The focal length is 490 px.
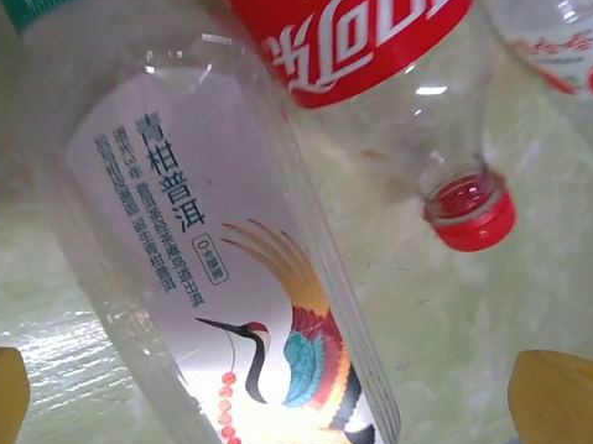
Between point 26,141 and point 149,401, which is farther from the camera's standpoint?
point 149,401

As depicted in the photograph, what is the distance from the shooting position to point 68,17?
0.331 feet

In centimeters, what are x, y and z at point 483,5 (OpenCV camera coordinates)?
(8.3, -9.7, 21.6)

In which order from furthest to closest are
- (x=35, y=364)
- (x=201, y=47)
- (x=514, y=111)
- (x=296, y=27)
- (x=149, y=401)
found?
(x=514, y=111)
(x=149, y=401)
(x=35, y=364)
(x=296, y=27)
(x=201, y=47)

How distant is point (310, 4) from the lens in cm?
12.5

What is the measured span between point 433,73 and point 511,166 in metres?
0.124

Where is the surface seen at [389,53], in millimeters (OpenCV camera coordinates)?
(25, -46, 132)

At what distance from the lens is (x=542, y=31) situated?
19.2 cm

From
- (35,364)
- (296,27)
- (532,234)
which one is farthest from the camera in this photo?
(532,234)

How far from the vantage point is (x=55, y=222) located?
0.147 meters

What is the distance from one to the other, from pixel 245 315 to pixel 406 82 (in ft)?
0.262

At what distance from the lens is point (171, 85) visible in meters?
0.107

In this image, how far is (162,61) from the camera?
0.349 ft

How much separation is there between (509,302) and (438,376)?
56mm

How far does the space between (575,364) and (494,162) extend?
16.9 centimetres

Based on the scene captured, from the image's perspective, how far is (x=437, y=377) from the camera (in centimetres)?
24.7

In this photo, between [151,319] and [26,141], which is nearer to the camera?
[151,319]

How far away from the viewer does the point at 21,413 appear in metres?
0.091

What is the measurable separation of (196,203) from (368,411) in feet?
0.242

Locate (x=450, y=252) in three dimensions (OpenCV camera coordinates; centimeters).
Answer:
(7.2, 1.4, 23.5)

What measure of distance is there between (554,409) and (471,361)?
18.2cm

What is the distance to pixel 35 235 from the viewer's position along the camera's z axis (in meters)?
0.145

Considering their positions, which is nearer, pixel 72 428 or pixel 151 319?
pixel 151 319
